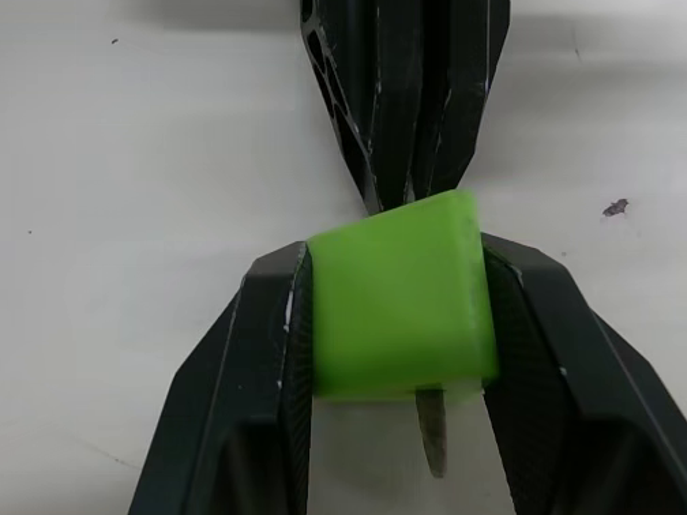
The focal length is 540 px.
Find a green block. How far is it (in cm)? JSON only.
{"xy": [402, 318], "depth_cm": 7.8}
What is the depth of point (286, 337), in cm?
6.7
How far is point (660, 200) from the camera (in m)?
0.119
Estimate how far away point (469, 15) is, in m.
0.089
